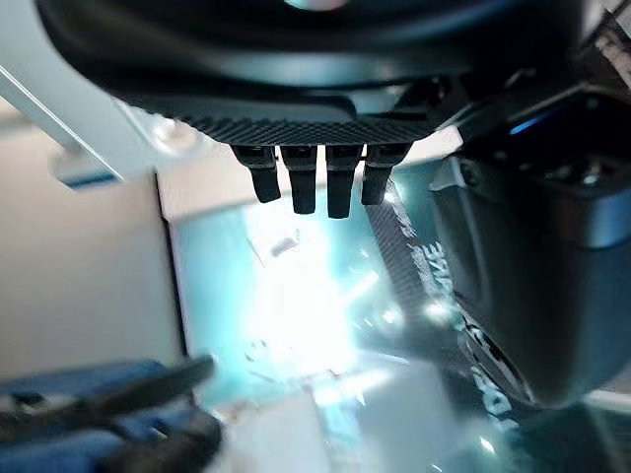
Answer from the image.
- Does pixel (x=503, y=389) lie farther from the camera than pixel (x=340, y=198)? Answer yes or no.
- No.
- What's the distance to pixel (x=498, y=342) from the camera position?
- 3.0 in.
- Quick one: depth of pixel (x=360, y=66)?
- 2.0 in.
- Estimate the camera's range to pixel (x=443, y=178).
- 2.7 in.
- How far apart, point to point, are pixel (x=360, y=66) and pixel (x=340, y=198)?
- 4.1 in.
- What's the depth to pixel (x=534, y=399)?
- 3.0 in.
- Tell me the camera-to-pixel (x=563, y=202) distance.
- 1.9 in.
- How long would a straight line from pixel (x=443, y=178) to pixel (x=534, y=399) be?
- 2.4 in.
